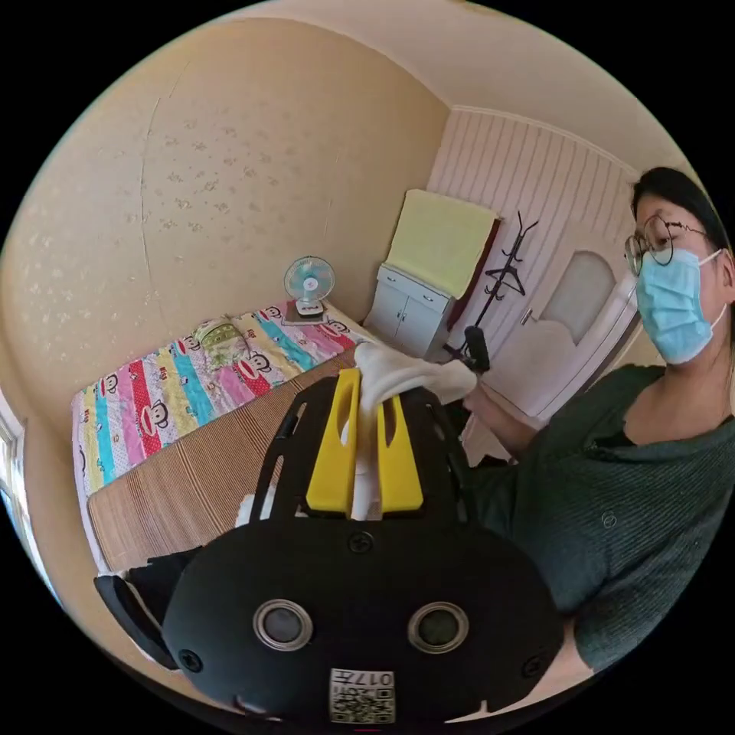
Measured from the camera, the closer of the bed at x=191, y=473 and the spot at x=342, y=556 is the spot at x=342, y=556.
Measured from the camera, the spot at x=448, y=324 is 2.5 m away.
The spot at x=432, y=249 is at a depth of 2.0 m.
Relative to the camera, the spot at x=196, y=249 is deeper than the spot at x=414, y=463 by 0.9 m.
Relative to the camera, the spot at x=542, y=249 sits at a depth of 1.5 m.
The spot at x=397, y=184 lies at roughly 1.7 m from the camera.
